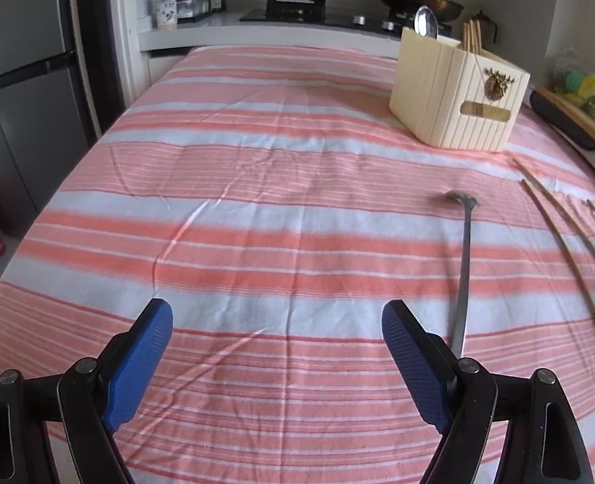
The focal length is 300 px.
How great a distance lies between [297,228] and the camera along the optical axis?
0.706ft

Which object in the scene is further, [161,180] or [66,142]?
[66,142]

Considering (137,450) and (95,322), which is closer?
(137,450)

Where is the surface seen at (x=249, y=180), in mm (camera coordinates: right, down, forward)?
(-40, -52, 248)

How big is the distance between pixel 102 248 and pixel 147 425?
0.127m

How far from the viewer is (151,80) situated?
0.654m

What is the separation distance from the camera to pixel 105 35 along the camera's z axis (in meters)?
0.481

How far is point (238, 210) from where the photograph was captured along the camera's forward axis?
0.728ft

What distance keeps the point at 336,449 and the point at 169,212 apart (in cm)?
19.3

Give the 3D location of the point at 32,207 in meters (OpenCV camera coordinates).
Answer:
(-1.075, -0.119, 0.877)

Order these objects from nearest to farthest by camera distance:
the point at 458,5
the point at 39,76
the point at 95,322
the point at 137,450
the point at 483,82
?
1. the point at 137,450
2. the point at 95,322
3. the point at 483,82
4. the point at 39,76
5. the point at 458,5

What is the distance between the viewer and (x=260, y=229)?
8.34 inches

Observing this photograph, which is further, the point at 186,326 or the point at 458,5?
the point at 458,5

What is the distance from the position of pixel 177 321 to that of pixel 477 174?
325 mm

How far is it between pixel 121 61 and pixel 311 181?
2.108 ft

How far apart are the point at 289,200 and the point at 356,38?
0.595 meters

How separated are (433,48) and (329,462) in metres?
0.376

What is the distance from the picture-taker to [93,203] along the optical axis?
212 millimetres

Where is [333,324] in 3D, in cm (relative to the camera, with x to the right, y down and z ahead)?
(2.1, 4.7, 16.7)

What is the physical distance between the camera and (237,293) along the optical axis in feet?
0.573

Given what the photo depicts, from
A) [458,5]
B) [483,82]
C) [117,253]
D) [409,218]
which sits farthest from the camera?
[458,5]

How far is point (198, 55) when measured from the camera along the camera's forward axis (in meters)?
0.538

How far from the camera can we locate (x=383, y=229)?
0.223 metres
